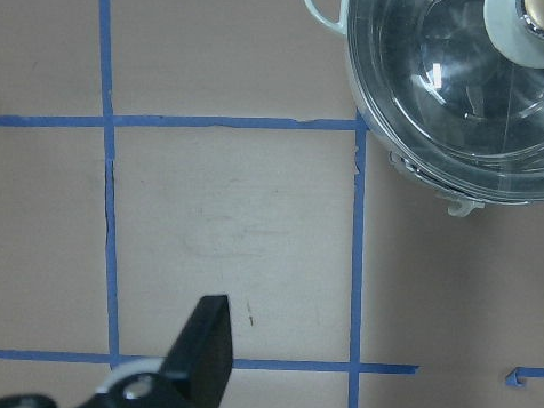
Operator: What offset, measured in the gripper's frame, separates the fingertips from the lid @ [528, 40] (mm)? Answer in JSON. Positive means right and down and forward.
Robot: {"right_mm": 86, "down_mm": -85, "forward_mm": 170}
